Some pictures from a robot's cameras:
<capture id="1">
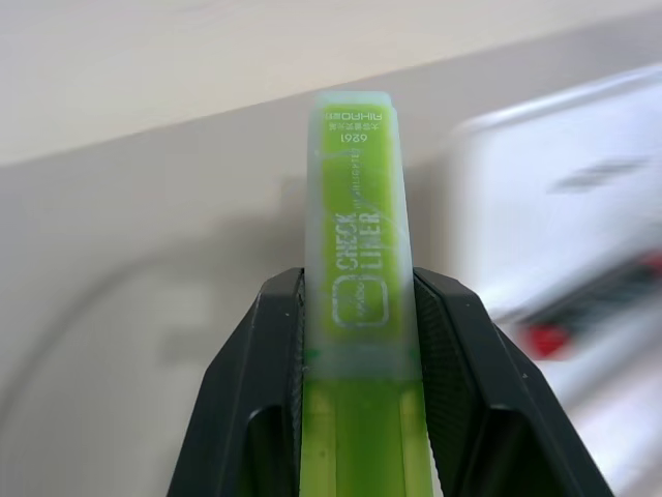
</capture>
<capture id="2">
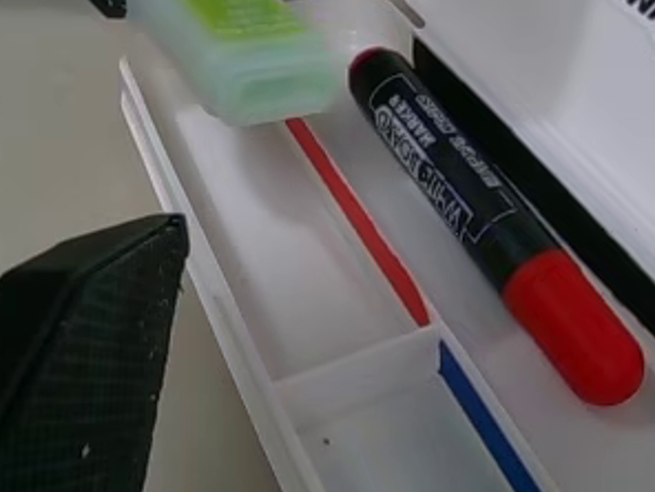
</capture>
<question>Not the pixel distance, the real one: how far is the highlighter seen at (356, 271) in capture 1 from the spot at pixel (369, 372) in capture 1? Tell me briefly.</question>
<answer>Just about 22 mm.</answer>
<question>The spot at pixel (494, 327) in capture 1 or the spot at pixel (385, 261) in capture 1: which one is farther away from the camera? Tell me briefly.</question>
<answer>The spot at pixel (385, 261) in capture 1, by depth.</answer>
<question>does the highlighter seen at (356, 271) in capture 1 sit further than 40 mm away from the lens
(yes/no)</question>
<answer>yes</answer>
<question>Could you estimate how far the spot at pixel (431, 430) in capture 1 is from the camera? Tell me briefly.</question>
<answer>Approximately 78 mm.</answer>
